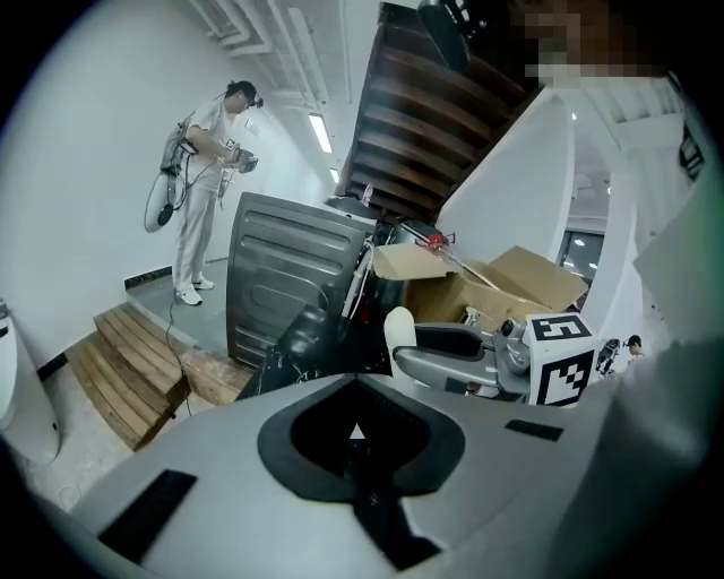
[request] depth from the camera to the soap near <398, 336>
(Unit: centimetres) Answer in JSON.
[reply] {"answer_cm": 17.5}
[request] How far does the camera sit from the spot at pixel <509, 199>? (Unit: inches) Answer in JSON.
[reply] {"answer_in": 40.5}
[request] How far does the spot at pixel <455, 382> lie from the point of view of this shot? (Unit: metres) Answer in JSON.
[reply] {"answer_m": 0.128}
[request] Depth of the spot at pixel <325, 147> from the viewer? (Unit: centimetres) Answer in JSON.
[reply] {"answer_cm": 269.8}
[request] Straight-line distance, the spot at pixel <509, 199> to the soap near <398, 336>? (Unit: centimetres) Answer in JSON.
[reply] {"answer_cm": 164.4}
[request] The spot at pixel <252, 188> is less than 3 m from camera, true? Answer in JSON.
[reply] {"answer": true}
